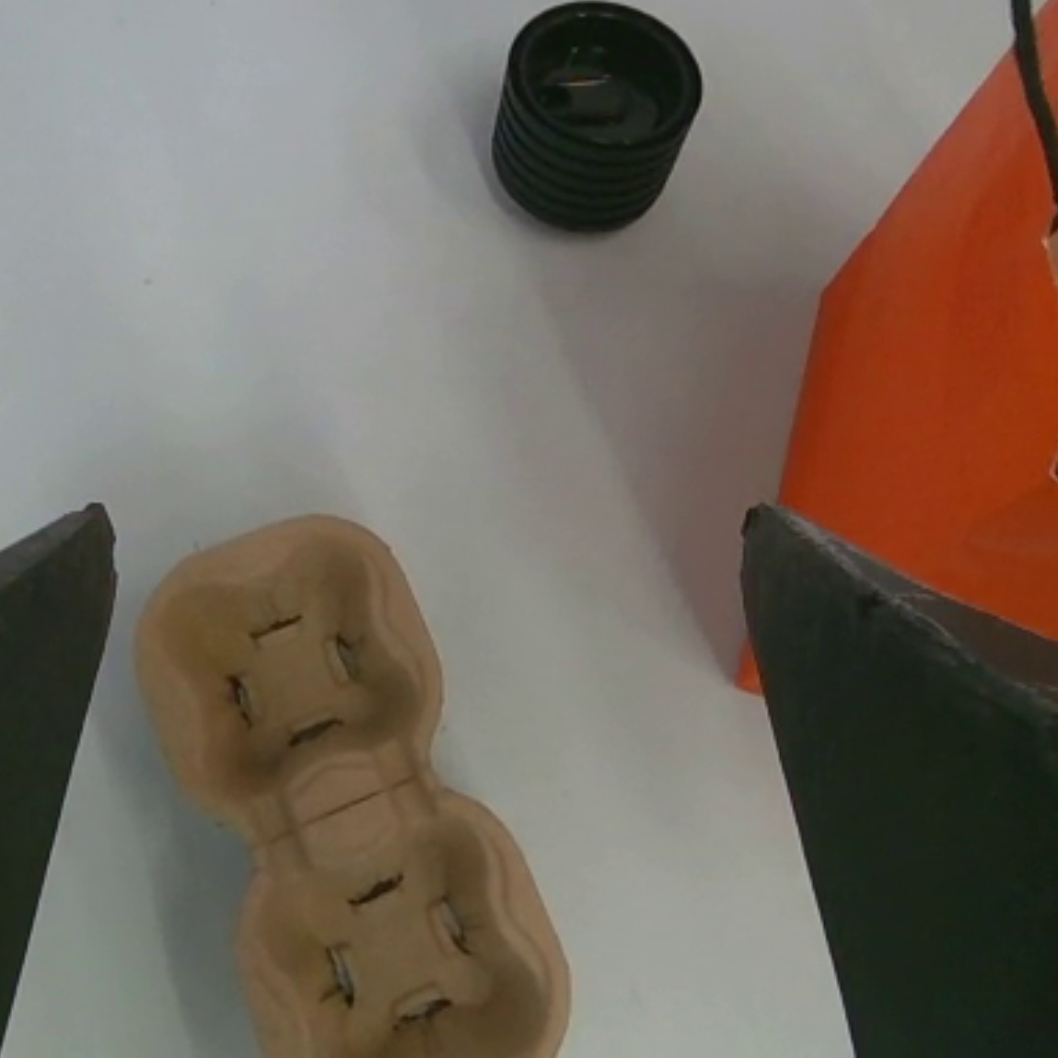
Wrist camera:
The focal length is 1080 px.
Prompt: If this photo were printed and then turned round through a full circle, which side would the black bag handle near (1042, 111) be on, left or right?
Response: Right

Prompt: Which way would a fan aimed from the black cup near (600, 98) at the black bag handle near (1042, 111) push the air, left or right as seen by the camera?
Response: Right

